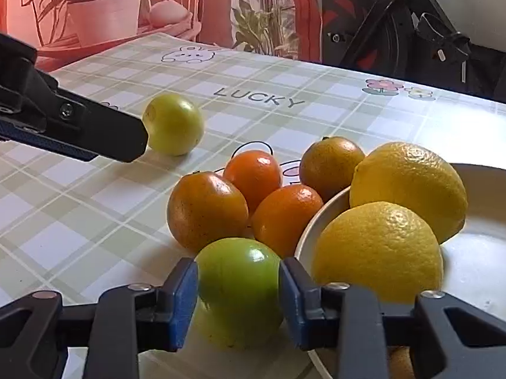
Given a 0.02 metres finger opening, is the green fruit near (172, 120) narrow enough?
no
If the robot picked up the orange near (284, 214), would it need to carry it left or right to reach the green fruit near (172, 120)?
left
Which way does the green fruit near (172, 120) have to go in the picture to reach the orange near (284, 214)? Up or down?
down
